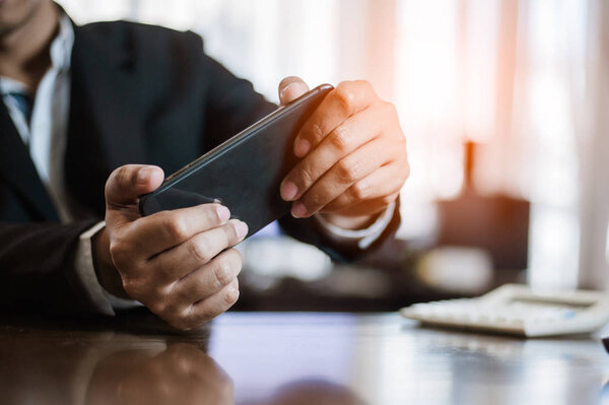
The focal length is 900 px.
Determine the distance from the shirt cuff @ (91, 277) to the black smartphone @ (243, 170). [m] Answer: 0.160m
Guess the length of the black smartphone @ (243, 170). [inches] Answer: 5.7in
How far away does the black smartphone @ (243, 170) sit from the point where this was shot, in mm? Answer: 571mm
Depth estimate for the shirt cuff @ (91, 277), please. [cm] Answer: 65.2cm
